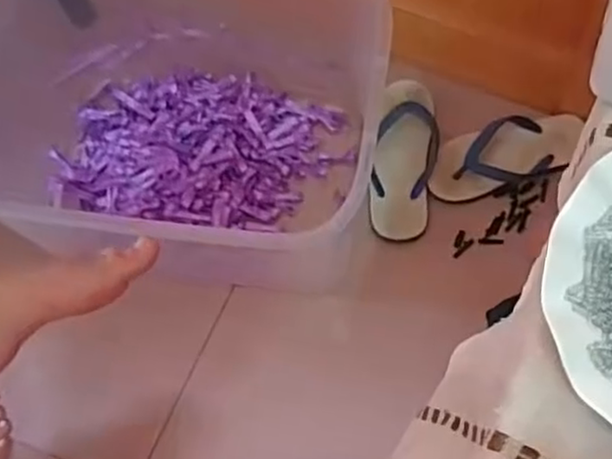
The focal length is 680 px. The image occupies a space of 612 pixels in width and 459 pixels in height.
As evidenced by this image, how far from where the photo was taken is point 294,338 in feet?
2.913

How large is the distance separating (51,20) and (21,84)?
96mm

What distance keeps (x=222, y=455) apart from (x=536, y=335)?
0.593 m

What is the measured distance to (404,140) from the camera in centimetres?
93.1

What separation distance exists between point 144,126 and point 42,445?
0.423 m

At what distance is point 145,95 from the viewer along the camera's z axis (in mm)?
984

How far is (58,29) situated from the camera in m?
1.024

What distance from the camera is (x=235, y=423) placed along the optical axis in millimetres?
864

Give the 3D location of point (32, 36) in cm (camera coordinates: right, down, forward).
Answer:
(-35.1, -24.6, 99.9)

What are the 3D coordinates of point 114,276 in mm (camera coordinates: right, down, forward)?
(-170, 47, 651)

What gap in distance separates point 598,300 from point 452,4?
0.589m

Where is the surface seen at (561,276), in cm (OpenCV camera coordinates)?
(13.7, 2.6, 34.5)

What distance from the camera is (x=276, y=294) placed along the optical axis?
90.0 cm

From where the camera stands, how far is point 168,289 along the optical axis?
0.890 meters

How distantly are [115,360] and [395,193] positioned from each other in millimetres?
413

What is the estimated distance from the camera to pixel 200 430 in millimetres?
860

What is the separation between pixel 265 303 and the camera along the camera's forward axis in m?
0.898
